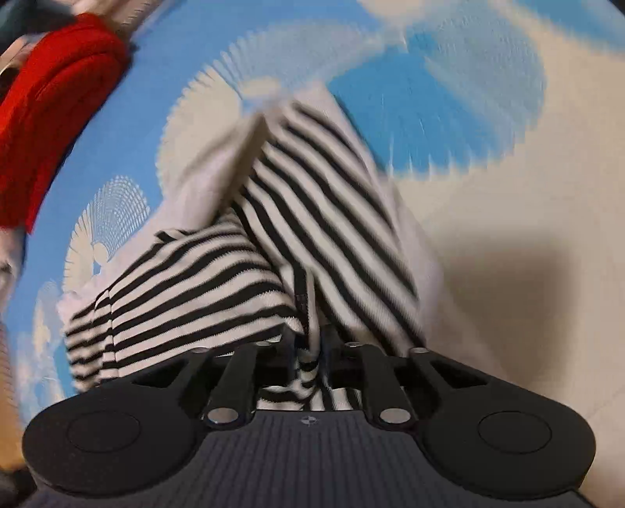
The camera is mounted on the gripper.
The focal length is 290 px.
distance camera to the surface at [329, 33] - 25.0 centimetres
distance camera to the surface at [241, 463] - 4.3 centimetres
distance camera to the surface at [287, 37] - 27.5 centimetres
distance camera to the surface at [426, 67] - 20.0 centimetres
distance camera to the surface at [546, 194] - 14.9 centimetres
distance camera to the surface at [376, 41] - 22.5 centimetres
